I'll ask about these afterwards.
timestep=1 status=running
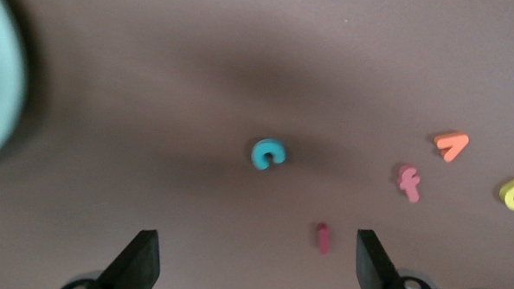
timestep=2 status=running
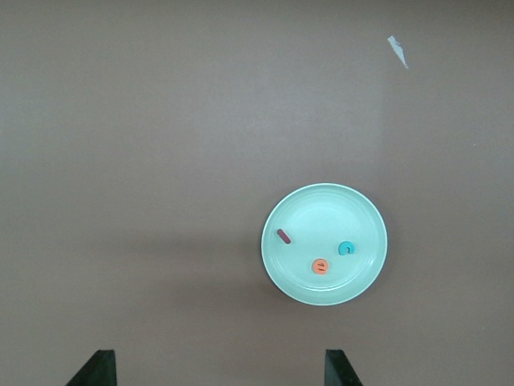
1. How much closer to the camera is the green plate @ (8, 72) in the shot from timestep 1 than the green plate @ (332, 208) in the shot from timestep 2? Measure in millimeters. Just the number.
342
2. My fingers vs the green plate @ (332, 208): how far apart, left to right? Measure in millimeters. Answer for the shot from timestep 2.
right by 153
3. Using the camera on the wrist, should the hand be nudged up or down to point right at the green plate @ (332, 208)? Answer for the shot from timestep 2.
up
